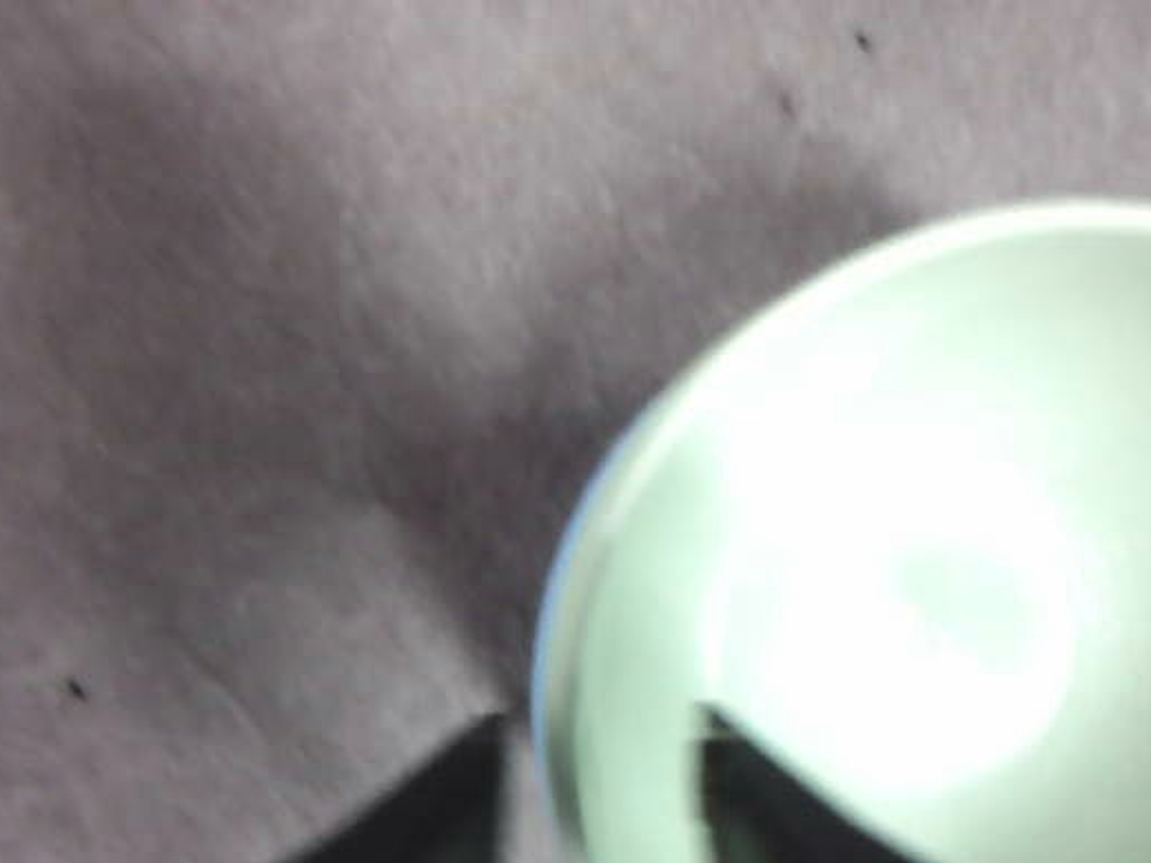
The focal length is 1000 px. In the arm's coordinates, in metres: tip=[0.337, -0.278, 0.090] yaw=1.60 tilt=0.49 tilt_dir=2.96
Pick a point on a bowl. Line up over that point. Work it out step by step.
Bowl: at (943, 600)
Going straight down, the gripper lands at: (590, 727)
Gap right in the picture: about 0.078 m
Gap up in the picture: about 0.022 m
Picture right, in the arm's axes = (cos(yaw), sin(yaw)) = (cos(1.60), sin(1.60)) = (-0.029, 1.000)
Picture up, in the arm's axes = (-sin(yaw), cos(yaw)) = (-1.000, -0.029)
Move = gap right * picture right + gap up * picture up = 0.078 * (-0.029, 1.000) + 0.022 * (-1.000, -0.029) = (-0.024, 0.077) m
New position = tip + move = (0.337, -0.278) + (-0.024, 0.077) = (0.313, -0.201) m
Distance to move = sqrt((-0.024)^2 + 0.077^2) = 0.081 m
Lined up already (within 0.02 m)? 0.081 >= 0.02, so no
